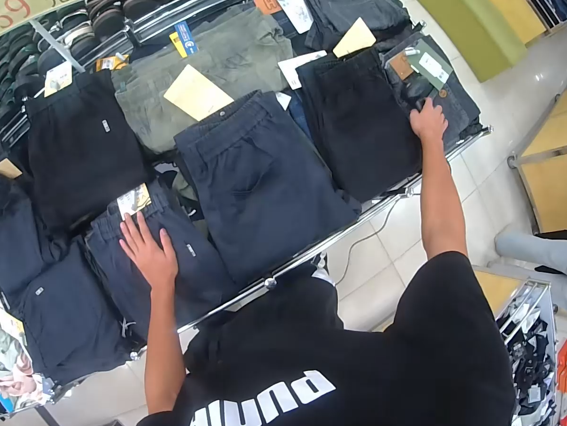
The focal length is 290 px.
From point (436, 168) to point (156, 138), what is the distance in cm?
57.1

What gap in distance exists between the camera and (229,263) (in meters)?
0.601

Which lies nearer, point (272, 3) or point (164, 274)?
point (164, 274)

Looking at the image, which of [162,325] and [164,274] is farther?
[164,274]

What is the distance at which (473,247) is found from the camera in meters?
1.552

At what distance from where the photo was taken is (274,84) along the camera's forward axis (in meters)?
0.612

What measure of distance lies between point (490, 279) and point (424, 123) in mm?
1468

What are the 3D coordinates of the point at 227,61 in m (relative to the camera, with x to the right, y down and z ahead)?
(-0.119, -0.332, 0.568)

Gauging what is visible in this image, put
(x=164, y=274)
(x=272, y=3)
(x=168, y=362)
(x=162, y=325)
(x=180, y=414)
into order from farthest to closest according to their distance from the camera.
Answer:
(x=272, y=3) > (x=164, y=274) > (x=162, y=325) > (x=168, y=362) > (x=180, y=414)

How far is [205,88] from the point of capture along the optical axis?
511mm

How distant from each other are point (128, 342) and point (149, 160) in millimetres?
447

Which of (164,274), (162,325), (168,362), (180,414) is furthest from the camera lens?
(164,274)

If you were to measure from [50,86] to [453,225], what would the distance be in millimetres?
860

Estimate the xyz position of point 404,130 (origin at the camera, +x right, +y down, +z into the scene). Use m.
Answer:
(0.300, -0.201, 0.651)

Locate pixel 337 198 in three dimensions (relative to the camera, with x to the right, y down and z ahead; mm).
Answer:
(119, -31, 630)

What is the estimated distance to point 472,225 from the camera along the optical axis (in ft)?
5.028

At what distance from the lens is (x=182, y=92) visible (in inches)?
19.29

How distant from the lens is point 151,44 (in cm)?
66.3

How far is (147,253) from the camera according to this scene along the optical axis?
0.545 metres

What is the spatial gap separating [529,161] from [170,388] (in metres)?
2.284

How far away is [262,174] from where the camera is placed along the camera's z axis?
59.2 centimetres

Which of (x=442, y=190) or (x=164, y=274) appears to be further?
(x=164, y=274)

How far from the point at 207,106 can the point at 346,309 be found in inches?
51.37
